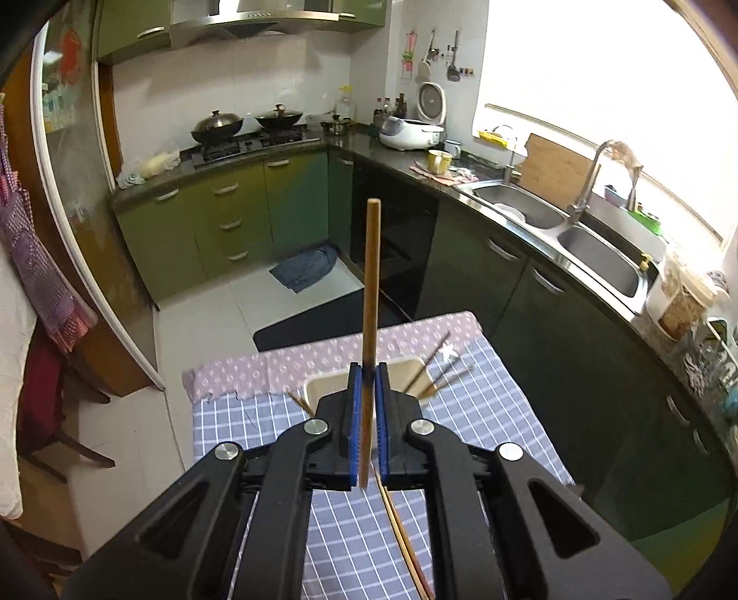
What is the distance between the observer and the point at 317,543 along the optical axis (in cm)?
28.5

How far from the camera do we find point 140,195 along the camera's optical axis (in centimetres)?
103.2

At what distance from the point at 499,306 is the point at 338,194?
1152mm

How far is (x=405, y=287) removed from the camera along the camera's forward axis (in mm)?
1432

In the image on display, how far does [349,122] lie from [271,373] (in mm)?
1841

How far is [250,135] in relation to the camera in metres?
1.588

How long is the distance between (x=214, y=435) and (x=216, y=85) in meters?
1.990

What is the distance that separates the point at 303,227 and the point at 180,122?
1179 mm

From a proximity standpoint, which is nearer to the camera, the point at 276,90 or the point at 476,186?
the point at 476,186

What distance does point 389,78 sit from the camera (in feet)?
4.778

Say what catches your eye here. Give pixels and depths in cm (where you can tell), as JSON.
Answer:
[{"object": "single chopstick", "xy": [370, 296]}, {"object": "white utensil holder", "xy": [323, 386], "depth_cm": 31.8}]

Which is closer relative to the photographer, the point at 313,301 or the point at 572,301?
the point at 572,301

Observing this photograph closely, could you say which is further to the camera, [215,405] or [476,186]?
[476,186]

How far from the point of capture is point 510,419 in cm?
43.9

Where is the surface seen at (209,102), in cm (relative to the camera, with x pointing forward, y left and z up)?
(130.3, 103.4, 131.2)

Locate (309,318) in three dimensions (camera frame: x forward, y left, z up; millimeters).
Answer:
(1575, 319, -91)

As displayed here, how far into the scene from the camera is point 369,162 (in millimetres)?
1252

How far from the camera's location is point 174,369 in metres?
1.241
